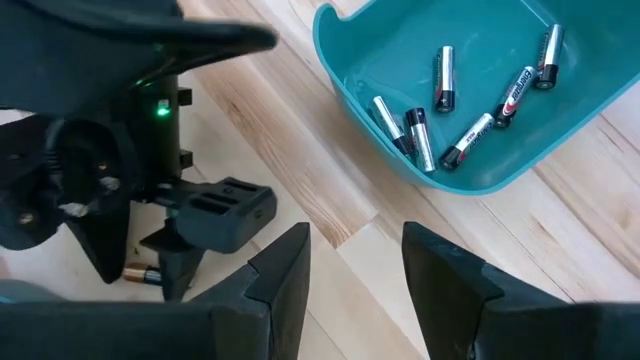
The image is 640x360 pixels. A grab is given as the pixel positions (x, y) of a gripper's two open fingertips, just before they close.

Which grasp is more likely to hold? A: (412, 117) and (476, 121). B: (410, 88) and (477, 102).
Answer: B

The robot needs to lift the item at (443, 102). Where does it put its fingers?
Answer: [[422, 87], [465, 91]]

